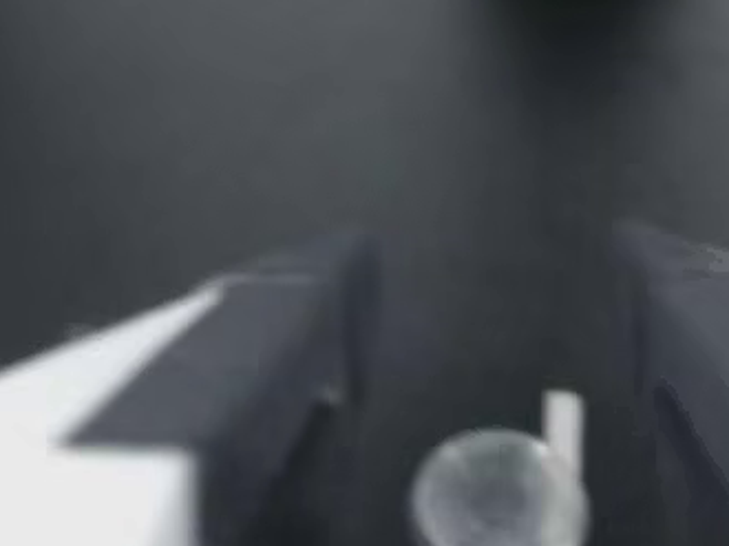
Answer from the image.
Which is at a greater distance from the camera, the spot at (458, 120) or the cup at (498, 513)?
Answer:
the spot at (458, 120)
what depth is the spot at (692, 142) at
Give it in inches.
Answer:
20 in
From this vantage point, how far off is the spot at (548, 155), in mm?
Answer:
515 mm
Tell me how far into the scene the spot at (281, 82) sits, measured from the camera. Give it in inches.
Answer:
22 in
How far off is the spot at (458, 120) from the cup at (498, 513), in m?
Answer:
0.20 m
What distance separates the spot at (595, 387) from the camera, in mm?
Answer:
438 mm
